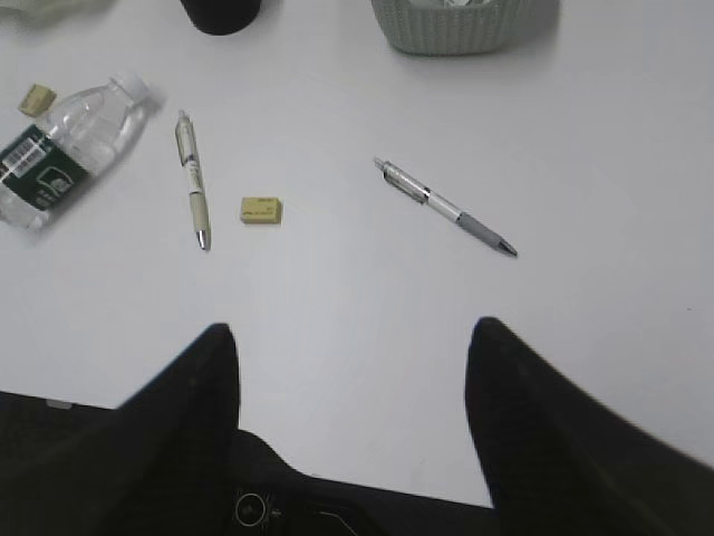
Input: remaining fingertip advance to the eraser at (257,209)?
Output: Still 0.348 meters.
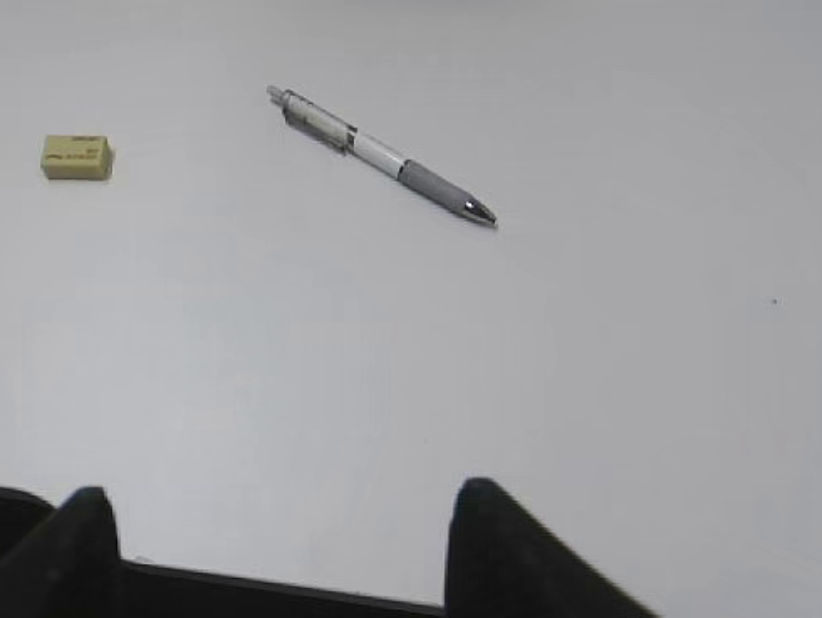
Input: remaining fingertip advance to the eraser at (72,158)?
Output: Still 0.340 meters.
